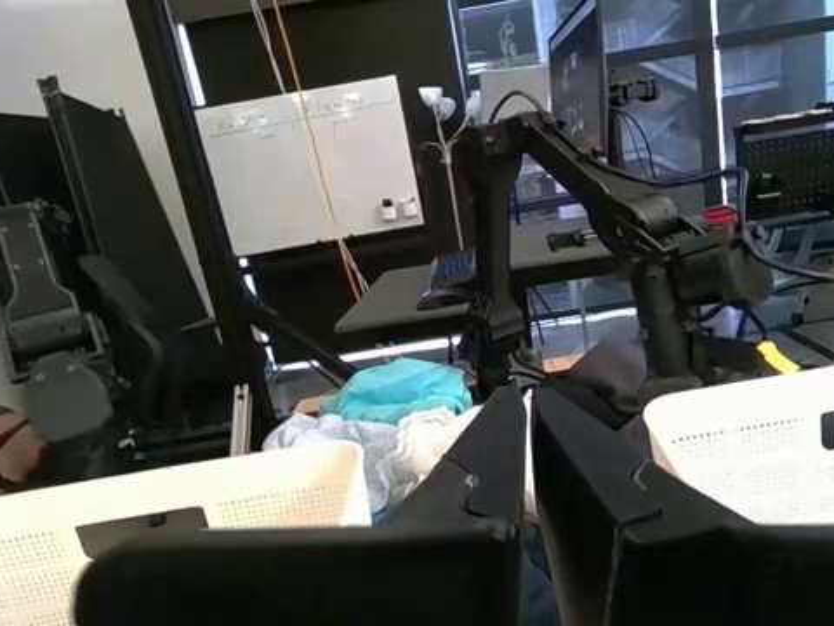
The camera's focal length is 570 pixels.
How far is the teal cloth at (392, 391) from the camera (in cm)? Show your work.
Real span ≈ 19.8 cm
Edge pixels: (324, 403), (463, 380)
Span in the image = √((463 − 324)² + (403 − 380)²) = 141 px
Distance = focal length × real span / span in the image = 570 × 19.8 / 141 = 80.0 cm
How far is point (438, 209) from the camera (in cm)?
347.8
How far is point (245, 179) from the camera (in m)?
3.434
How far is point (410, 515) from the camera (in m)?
0.060
